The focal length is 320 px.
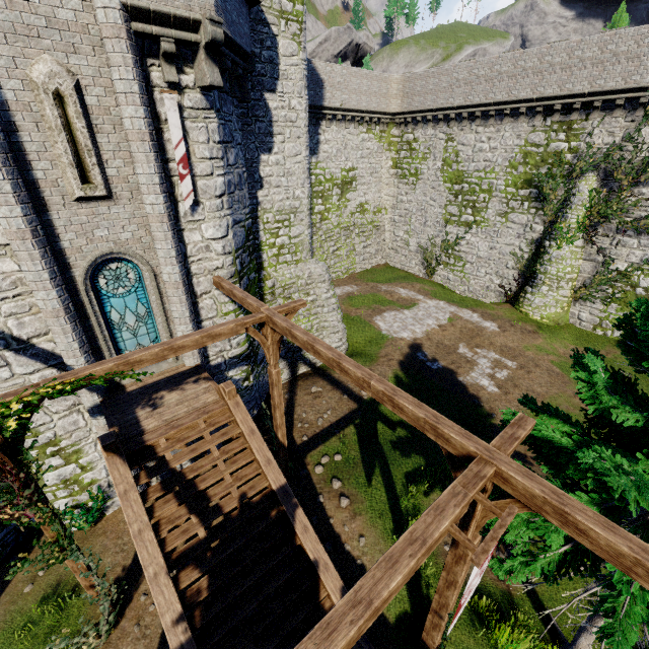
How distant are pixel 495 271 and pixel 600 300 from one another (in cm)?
692

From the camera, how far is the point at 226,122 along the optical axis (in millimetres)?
10281

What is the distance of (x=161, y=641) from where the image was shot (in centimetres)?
871

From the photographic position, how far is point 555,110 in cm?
1967

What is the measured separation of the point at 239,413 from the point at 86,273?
5.55 m

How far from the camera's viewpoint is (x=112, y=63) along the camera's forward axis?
7.26 m

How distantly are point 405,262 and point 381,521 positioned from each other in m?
26.1

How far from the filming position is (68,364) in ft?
29.0

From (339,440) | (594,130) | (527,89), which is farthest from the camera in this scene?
(527,89)

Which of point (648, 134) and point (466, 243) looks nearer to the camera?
point (648, 134)

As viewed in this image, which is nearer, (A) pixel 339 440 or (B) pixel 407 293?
(A) pixel 339 440

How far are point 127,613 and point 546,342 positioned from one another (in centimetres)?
2419

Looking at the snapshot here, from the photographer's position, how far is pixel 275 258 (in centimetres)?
1631

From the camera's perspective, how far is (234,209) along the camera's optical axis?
1126cm

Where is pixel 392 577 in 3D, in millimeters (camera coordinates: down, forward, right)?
(2526, 3240, 683)

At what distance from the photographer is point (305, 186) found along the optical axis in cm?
1595

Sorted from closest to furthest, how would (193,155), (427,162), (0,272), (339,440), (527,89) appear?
(0,272), (193,155), (339,440), (527,89), (427,162)

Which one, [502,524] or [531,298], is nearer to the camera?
[502,524]

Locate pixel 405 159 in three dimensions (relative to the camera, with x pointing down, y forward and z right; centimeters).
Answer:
(-1462, 2878, 715)

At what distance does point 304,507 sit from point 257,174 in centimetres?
1328

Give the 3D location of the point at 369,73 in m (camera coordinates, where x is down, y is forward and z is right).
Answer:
(-19.19, 24.81, 3.45)

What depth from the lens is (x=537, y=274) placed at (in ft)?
74.0

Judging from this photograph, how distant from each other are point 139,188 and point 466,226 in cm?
2457
